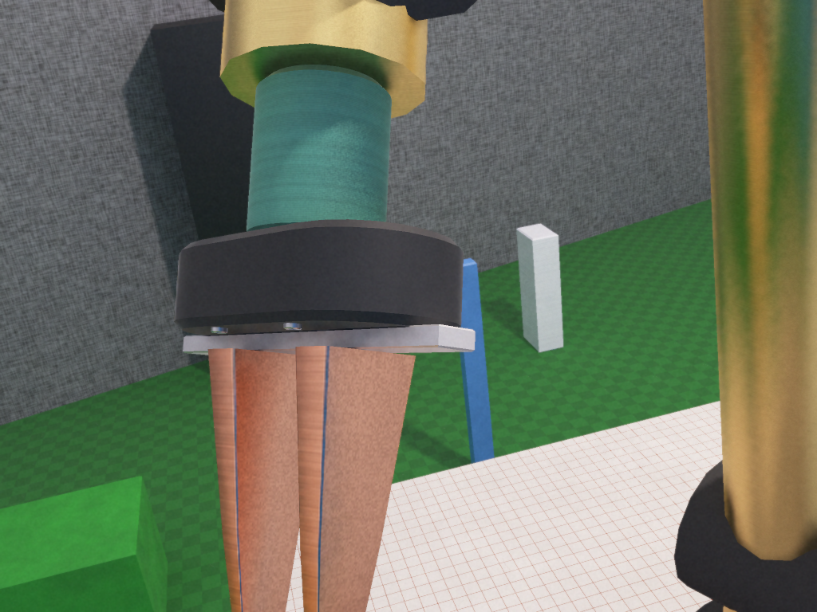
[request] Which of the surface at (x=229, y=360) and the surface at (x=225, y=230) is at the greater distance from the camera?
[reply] the surface at (x=225, y=230)
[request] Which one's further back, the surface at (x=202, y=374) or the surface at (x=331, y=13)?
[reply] the surface at (x=202, y=374)
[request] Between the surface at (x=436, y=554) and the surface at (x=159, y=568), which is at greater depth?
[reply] the surface at (x=159, y=568)
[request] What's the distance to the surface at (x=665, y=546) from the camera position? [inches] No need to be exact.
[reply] 26 inches
